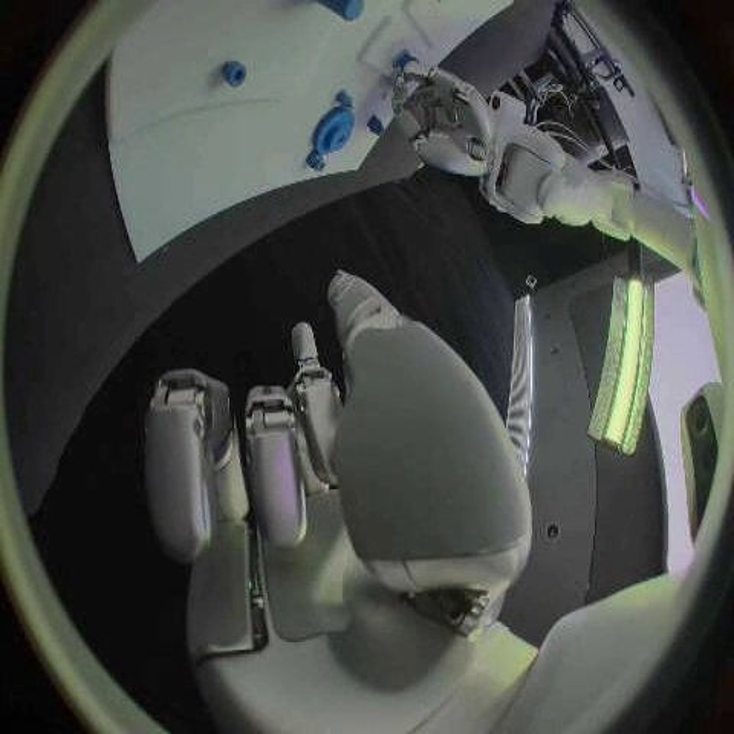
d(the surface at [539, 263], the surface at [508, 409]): 1.73 meters
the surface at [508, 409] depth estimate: 1.61 meters
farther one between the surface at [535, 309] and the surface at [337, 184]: the surface at [535, 309]
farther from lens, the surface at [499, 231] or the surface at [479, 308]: the surface at [499, 231]
